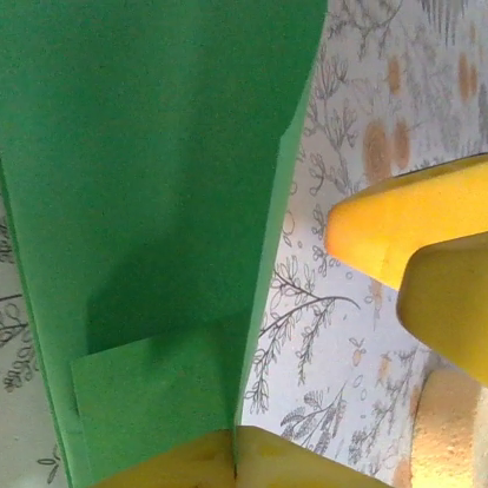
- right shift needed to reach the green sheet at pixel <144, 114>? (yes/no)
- no
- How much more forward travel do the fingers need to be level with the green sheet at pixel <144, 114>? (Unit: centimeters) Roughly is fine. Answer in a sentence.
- Along the tool axis, the green sheet at pixel <144, 114> sits beyond the tool tip by 4 centimeters.
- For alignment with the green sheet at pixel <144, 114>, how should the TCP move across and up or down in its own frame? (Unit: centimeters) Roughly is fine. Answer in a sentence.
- The sideways and vertical offset from the gripper's axis to the green sheet at pixel <144, 114> is 2 centimeters left and 6 centimeters up.
